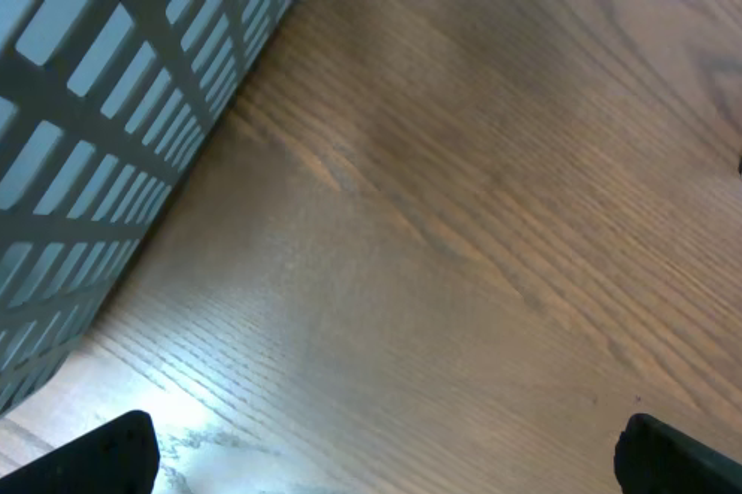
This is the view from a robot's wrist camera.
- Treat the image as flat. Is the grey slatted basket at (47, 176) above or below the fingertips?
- In the image, the grey slatted basket at (47, 176) is above the fingertips.
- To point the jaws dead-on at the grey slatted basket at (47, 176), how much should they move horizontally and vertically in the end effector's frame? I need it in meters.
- The gripper should go 0.100 meters left and 0.034 meters up.
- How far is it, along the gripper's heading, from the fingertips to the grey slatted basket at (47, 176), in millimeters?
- Something like 70 millimeters.
